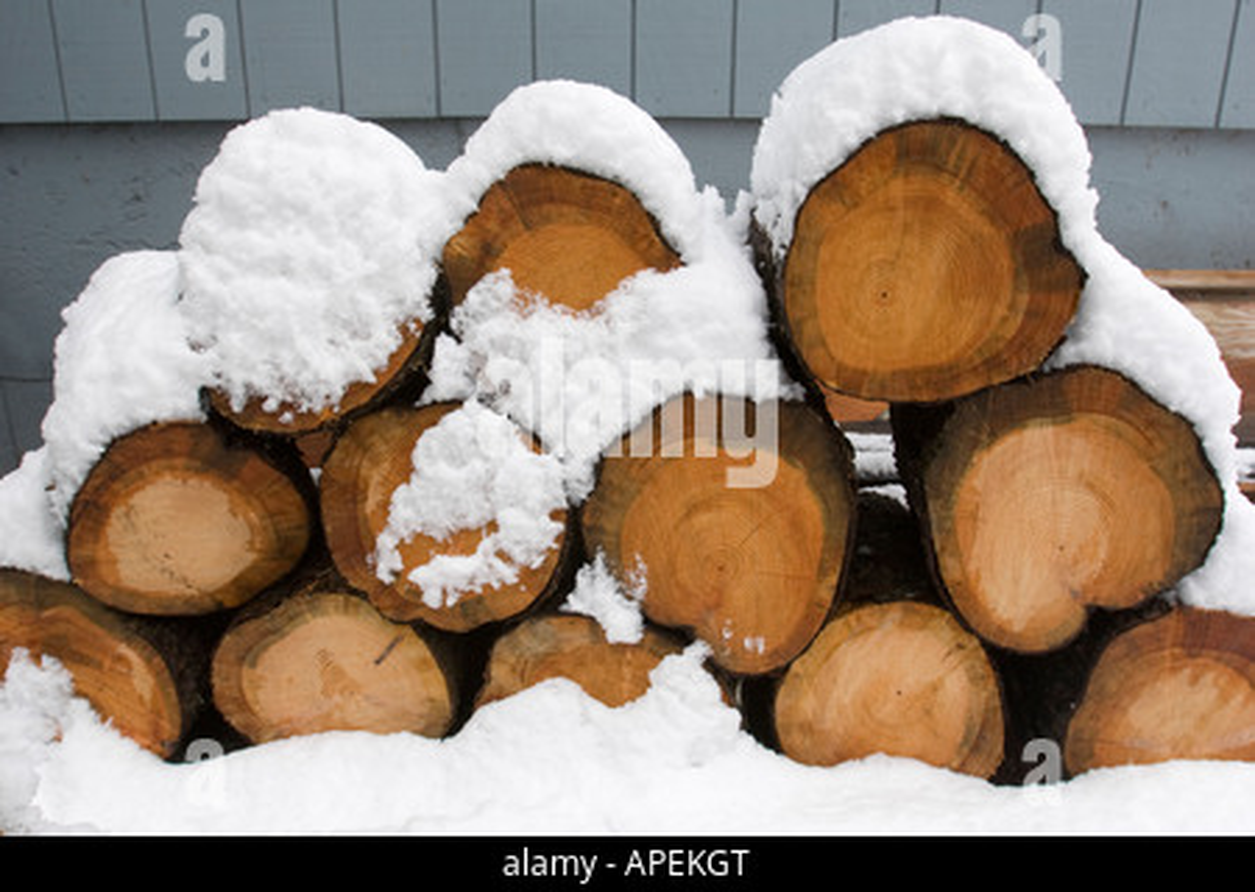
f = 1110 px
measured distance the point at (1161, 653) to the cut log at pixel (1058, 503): 191 mm.
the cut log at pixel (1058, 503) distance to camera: 1000 mm.
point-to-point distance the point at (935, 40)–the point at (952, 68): 35 mm.
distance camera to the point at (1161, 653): 1047 mm.
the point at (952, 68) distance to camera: 894 mm.
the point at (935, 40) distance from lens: 912 mm.
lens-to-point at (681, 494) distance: 1020 mm.
